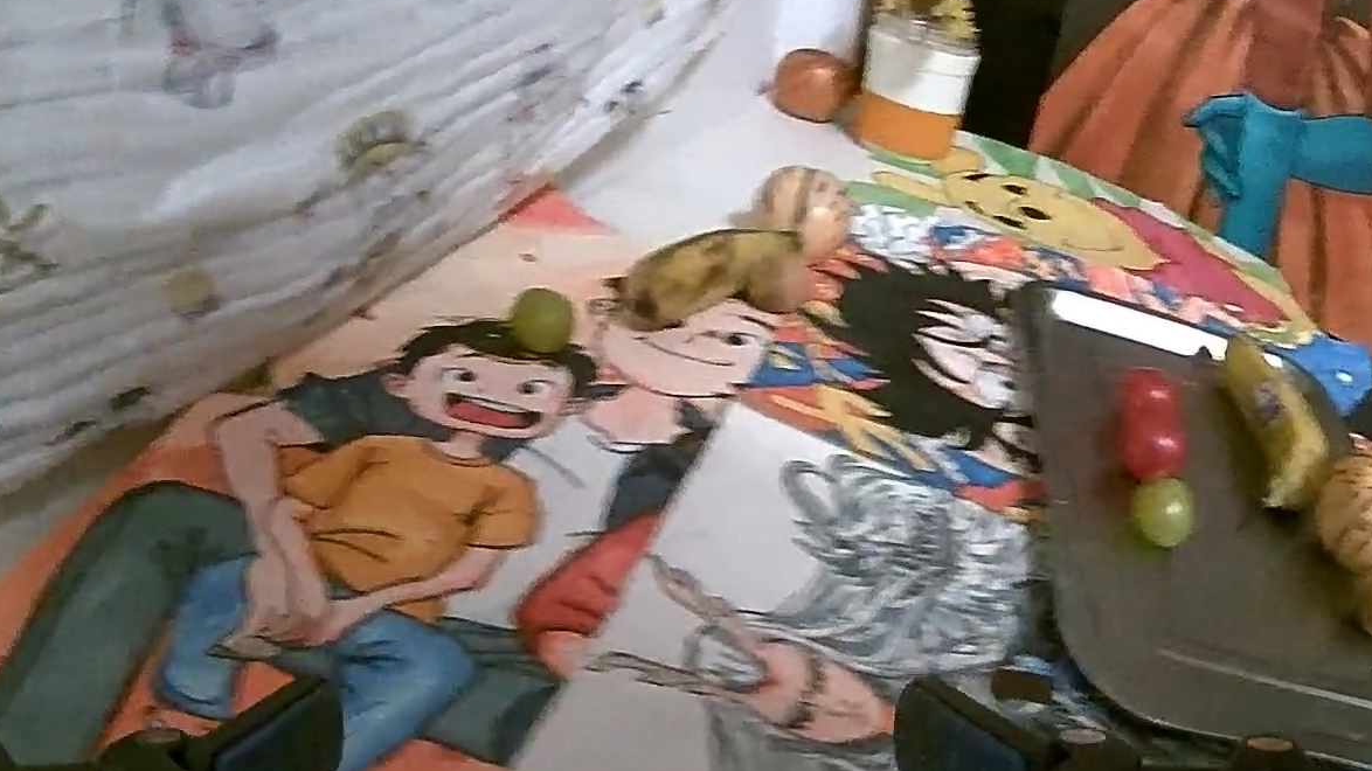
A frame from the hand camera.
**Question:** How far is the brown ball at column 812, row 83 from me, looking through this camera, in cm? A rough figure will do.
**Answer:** 63

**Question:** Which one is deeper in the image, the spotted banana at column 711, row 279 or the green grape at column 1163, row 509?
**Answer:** spotted banana

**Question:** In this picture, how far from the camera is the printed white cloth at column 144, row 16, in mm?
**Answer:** 170

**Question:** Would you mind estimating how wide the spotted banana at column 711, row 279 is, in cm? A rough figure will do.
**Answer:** 3

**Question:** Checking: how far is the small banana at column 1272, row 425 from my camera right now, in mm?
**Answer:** 327

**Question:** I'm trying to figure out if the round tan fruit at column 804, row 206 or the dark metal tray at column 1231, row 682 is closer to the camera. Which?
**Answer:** dark metal tray

